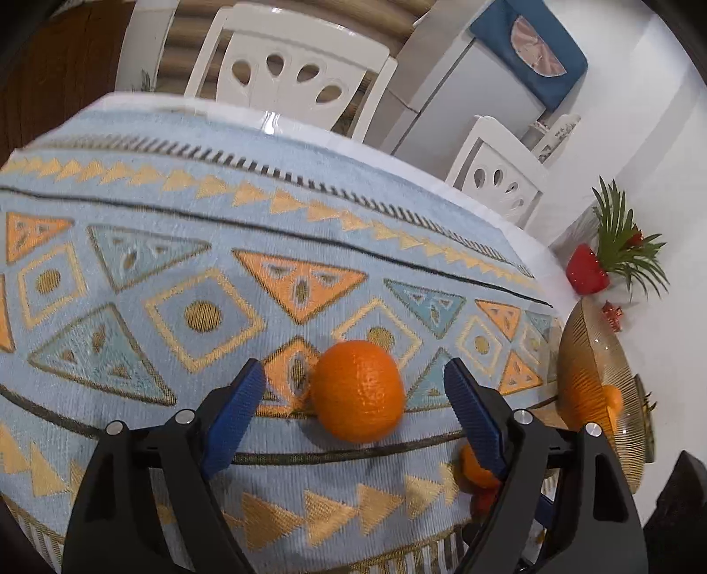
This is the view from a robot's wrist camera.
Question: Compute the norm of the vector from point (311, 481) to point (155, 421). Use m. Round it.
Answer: 0.07 meters

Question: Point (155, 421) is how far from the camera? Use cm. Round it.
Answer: 8 centimeters

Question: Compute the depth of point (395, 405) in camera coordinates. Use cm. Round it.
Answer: 10 centimeters

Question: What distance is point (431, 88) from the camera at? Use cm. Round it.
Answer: 75 centimeters

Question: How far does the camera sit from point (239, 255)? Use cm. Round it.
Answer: 14 centimeters

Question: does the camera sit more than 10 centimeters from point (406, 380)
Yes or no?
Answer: yes

